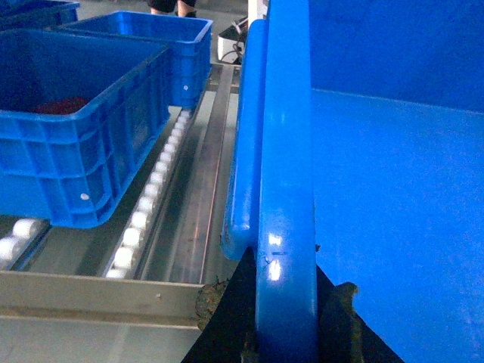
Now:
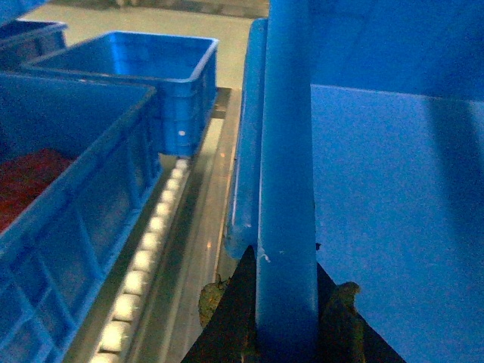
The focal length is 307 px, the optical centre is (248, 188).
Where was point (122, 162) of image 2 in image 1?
[147, 93]
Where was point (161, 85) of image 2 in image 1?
[171, 44]
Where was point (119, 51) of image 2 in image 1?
[125, 28]
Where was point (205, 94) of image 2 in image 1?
[203, 63]
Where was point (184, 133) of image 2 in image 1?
[187, 88]
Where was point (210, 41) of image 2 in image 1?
[206, 22]
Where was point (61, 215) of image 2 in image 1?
[118, 107]
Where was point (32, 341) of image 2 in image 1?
[102, 183]
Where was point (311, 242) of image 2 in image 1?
on the gripper
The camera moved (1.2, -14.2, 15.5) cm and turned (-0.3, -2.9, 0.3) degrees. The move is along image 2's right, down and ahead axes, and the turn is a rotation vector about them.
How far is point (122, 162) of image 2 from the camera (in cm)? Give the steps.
Same point in image 1: (147, 93)
Lens distortion: small
With the camera's turn undone = (147, 93) rotated by (0.3, 2.9, -0.3) degrees = (163, 93)
Parallax in y = 93 − 162 = -69 px
Pixels from centre = 93 − 188 = -95 px
Depth = (focal length × move down − pixels from centre × move ahead) / parallax = (307 × (-14.2) − (-95) × 15.5) / (-69) = (-4359.4 − (-1472.5)) / (-69) = -2886.9 / (-69) = 41.8 cm
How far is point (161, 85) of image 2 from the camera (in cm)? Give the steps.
Same point in image 1: (171, 44)
Lens distortion: small
With the camera's turn undone = (171, 44) rotated by (0.3, 2.9, -0.3) degrees = (186, 44)
Parallax in y = 44 − 85 = -41 px
Pixels from centre = 44 − 188 = -144 px
Depth = (focal length × move down − pixels from centre × move ahead) / parallax = (307 × (-14.2) − (-144) × 15.5) / (-41) = (-4359.4 − (-2232)) / (-41) = -2127.4 / (-41) = 51.9 cm
